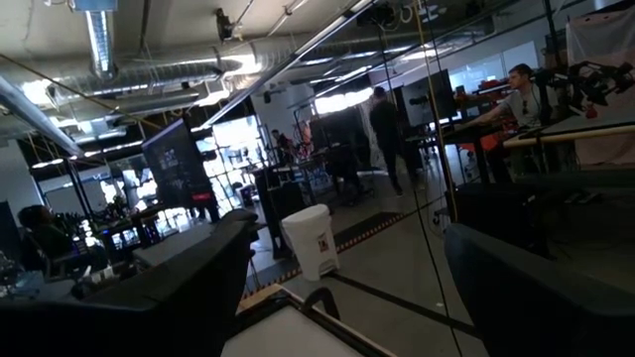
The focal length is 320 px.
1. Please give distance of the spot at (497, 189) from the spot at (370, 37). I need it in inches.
Looks like 146.5 inches.
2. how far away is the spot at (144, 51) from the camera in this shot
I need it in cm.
It's 407.6 centimetres away.
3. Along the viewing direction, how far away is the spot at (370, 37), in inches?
Around 203.7 inches.
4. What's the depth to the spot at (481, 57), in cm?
The depth is 468.6 centimetres.
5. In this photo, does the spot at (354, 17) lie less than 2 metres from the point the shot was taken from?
nope
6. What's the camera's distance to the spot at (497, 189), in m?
The depth is 2.338 metres.
